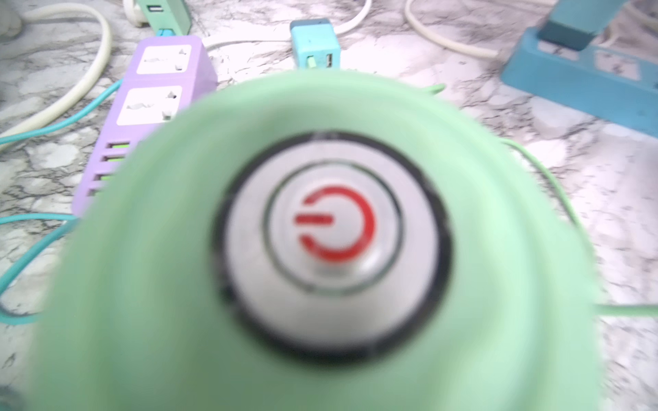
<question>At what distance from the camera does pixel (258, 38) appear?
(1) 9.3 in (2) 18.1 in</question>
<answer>1</answer>
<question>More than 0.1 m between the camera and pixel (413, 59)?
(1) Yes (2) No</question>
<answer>1</answer>
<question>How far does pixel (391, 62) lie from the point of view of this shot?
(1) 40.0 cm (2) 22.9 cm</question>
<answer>2</answer>
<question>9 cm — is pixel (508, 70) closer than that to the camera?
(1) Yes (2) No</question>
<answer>2</answer>
